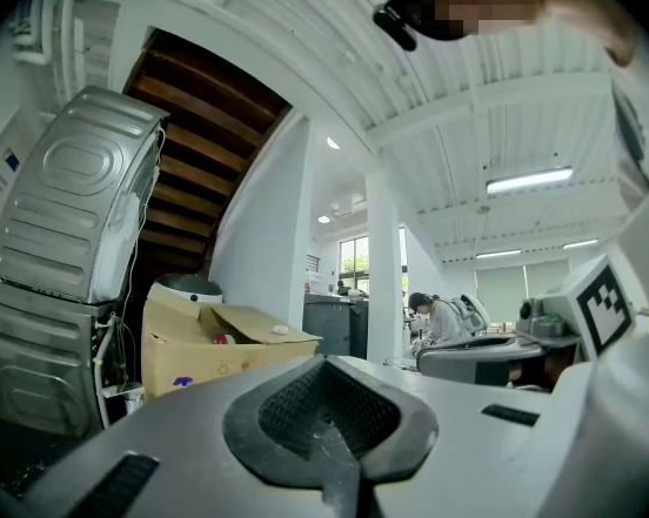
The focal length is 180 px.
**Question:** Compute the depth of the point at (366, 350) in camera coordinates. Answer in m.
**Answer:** Maybe 1.555 m.

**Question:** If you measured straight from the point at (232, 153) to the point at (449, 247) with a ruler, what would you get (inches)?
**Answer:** I'd say 191.6 in.

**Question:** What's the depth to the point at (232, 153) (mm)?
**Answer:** Maybe 1388 mm.

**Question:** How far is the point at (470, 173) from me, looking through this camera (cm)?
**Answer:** Looks like 182.6 cm.

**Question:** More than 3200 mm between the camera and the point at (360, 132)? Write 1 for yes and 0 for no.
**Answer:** 0

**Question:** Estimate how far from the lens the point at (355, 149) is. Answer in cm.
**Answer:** Maybe 150.8 cm.

